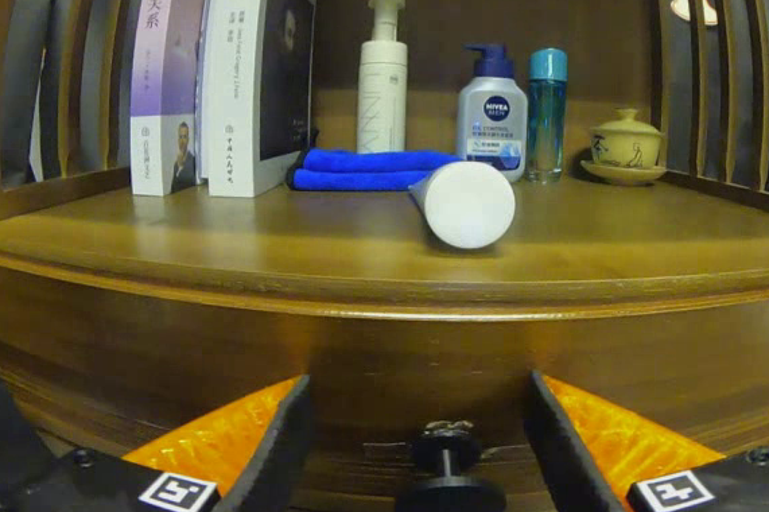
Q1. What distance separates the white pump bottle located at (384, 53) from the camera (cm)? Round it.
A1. 35

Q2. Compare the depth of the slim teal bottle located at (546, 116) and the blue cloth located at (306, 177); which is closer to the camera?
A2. blue cloth

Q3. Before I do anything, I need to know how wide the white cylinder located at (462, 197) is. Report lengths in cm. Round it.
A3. 4

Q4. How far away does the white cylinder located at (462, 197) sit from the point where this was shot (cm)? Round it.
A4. 17

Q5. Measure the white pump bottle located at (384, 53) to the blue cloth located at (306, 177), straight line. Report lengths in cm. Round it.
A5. 14

